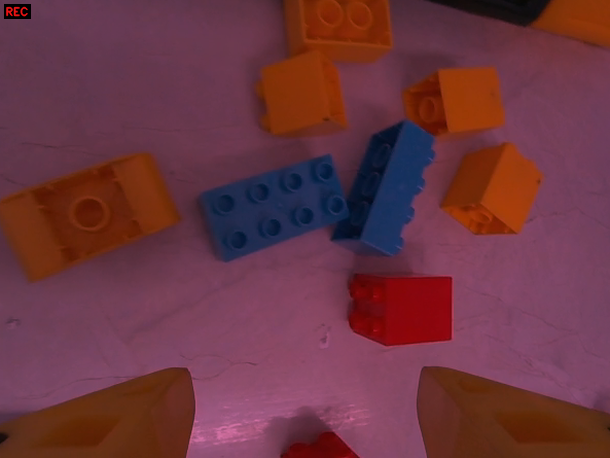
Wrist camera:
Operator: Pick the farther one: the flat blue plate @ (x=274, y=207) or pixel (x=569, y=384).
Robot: pixel (x=569, y=384)
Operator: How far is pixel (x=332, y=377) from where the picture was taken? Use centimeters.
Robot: 20.7
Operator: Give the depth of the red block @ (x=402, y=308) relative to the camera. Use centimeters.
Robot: 18.7
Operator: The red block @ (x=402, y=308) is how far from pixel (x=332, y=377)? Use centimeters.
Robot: 5.4
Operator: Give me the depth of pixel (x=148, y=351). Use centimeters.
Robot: 17.6
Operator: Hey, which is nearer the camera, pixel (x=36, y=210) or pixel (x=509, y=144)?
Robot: pixel (x=36, y=210)
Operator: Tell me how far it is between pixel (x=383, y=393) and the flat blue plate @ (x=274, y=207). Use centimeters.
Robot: 12.1
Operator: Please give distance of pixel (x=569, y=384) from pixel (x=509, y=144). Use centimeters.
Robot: 17.6
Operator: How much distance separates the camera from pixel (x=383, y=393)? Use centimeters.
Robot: 21.8
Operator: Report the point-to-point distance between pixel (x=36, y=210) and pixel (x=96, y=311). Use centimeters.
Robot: 5.0
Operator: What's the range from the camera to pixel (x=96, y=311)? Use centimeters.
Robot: 16.9
